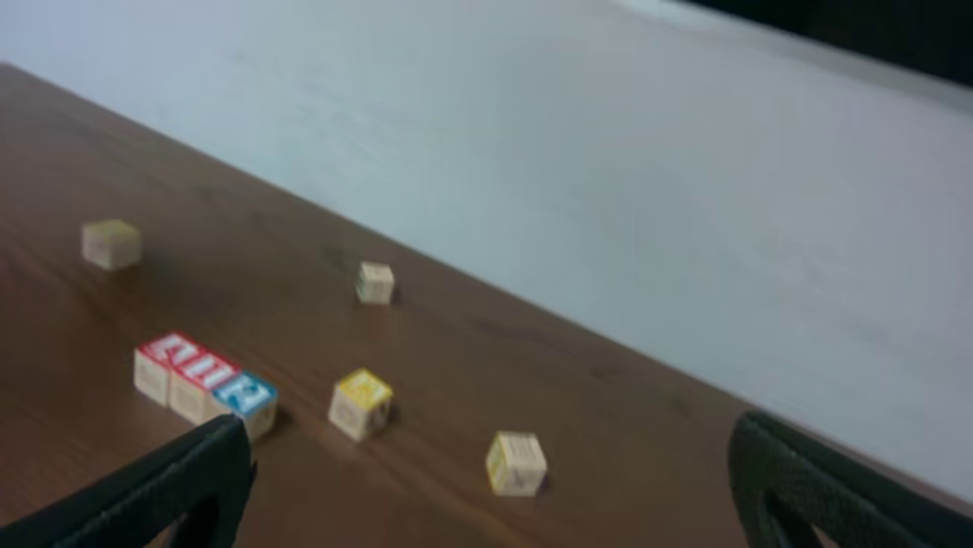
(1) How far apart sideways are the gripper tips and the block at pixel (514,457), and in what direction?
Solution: 2.1 centimetres right
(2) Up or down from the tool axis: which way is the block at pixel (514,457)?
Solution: Down
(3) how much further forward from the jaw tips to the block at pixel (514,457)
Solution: Approx. 18.3 centimetres
